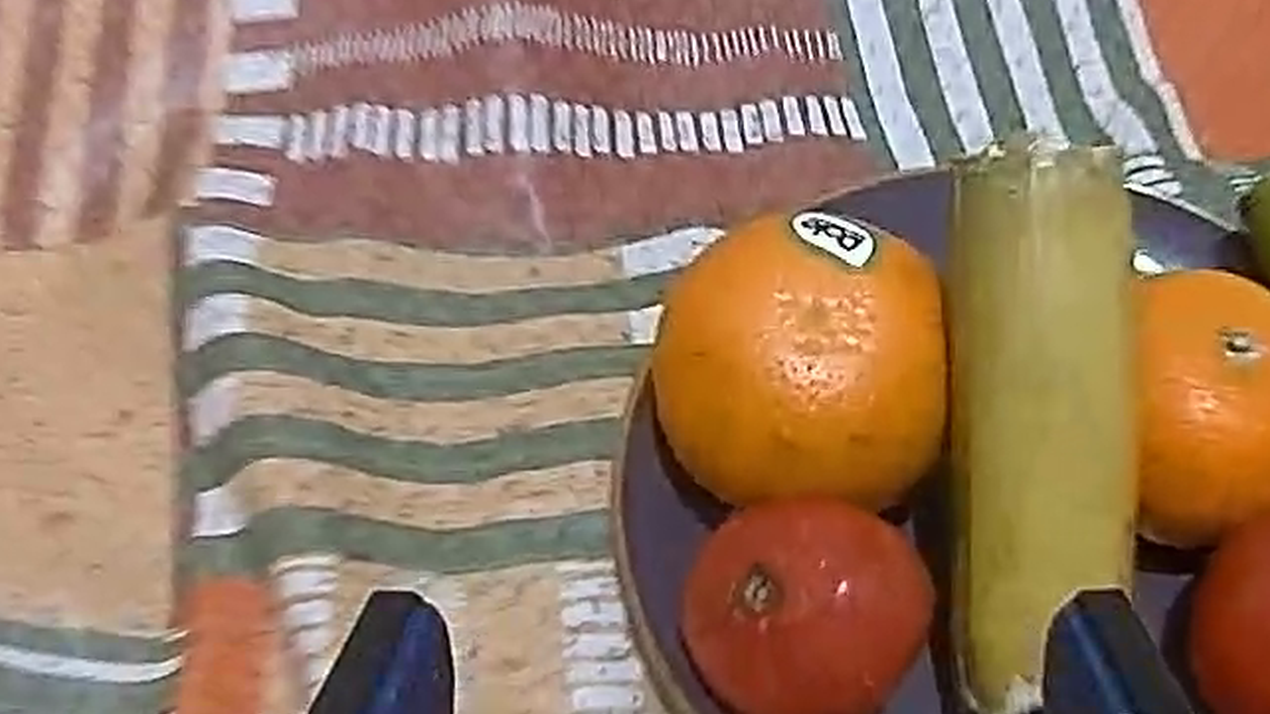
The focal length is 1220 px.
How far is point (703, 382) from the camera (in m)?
0.240
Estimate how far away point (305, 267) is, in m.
0.299
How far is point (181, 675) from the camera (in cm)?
23.0
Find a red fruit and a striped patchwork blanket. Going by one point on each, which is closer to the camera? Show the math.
Red fruit: pixel (812, 604), depth ≈ 21.3 cm
Striped patchwork blanket: pixel (230, 167), depth ≈ 31.3 cm
Compare the depths: 21.3 < 31.3
Closer: red fruit
